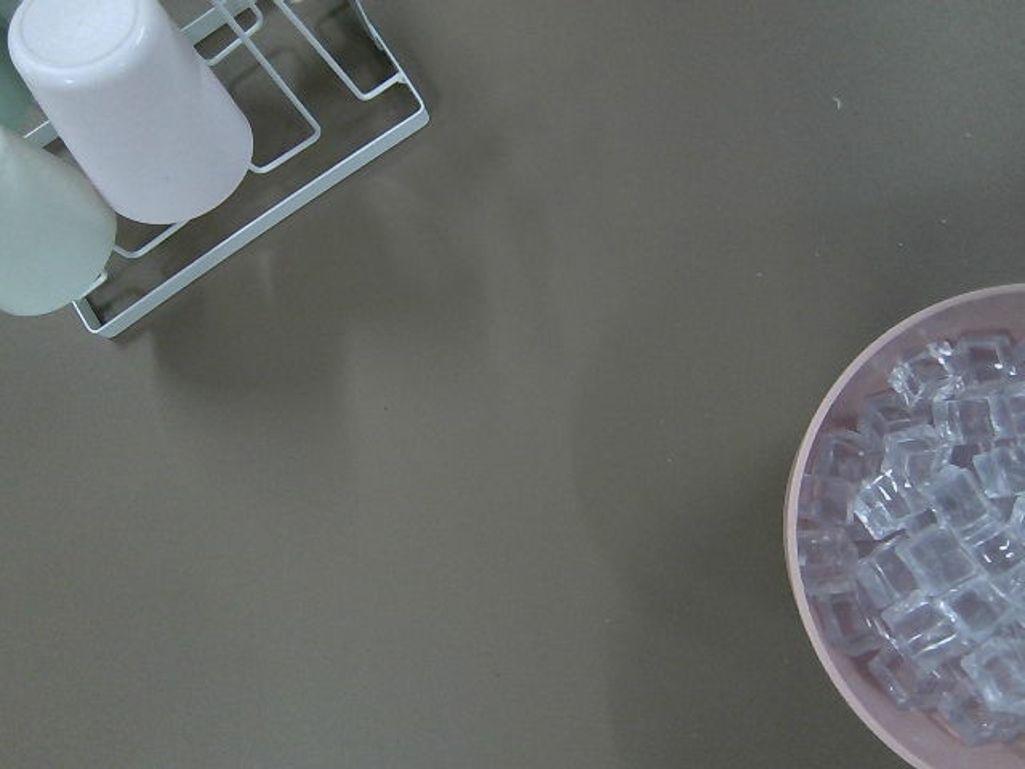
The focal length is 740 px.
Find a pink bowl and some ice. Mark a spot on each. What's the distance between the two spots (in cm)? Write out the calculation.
Pink bowl: at (913, 732), depth ≈ 30.4 cm
Ice: at (827, 553), depth ≈ 32.5 cm
Difference in the image plane ≈ 7.4 cm
Depth difference = 32.5 - 30.4 = 2.1 cm
Distance = √(difference in the image plane² + depth difference²) = √(7.4² + 2.1²) = 7.7 cm
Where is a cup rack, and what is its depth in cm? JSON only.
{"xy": [308, 68], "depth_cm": 43.7}
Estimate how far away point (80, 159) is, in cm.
31.2
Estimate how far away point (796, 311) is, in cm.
39.2
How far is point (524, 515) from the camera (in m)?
0.393
